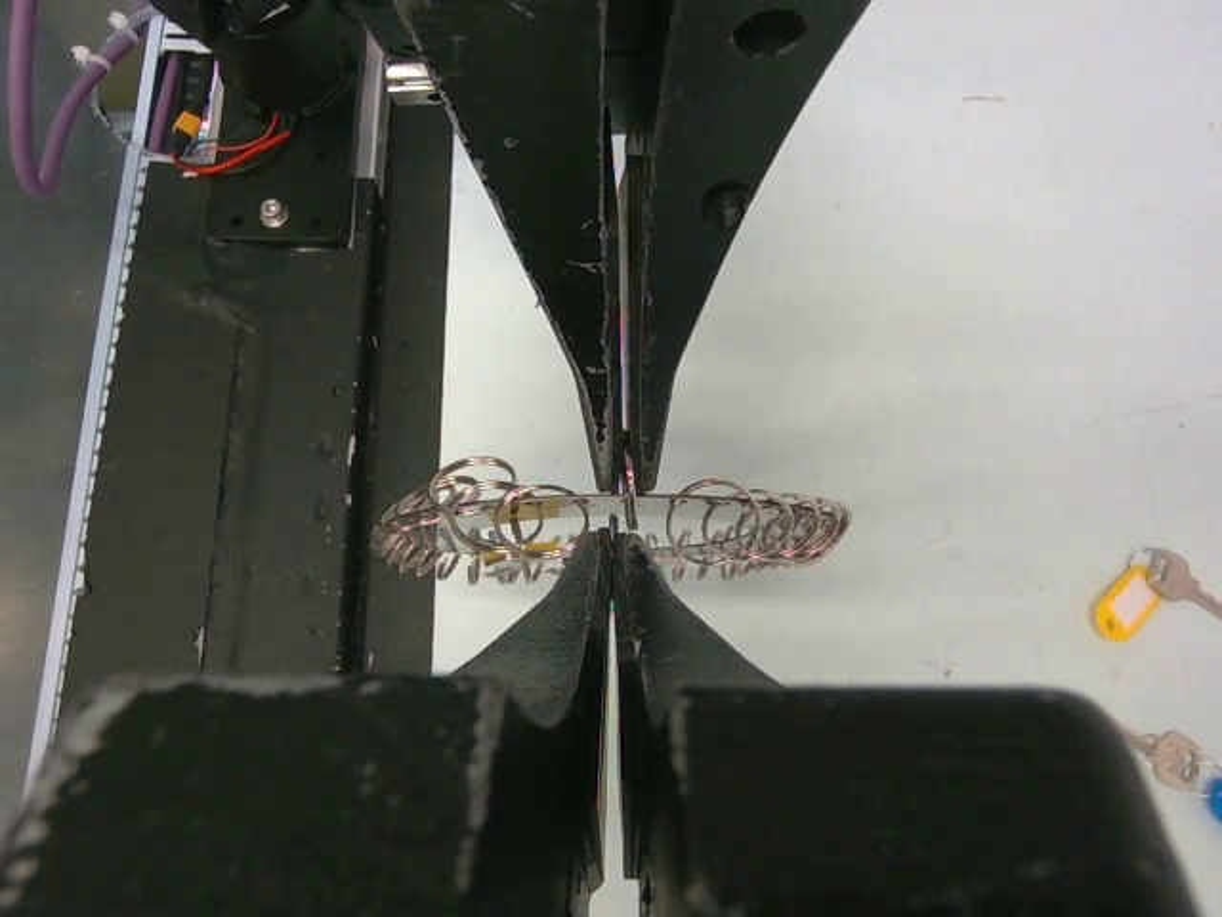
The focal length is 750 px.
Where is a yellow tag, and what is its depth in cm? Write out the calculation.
Location: (1131, 600)
Endpoints: (1110, 587), (1145, 622)
Size in the image = sqrt((1145 - 1110)^2 + (622 - 587)^2) = 49 px
Physical size: about 2.4 cm
Depth = focal length * physical size / size in the image = 750 * 2.4 / 49 = 36.7 cm
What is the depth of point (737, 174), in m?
0.109
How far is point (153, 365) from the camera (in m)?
0.367
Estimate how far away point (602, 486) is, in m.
0.175
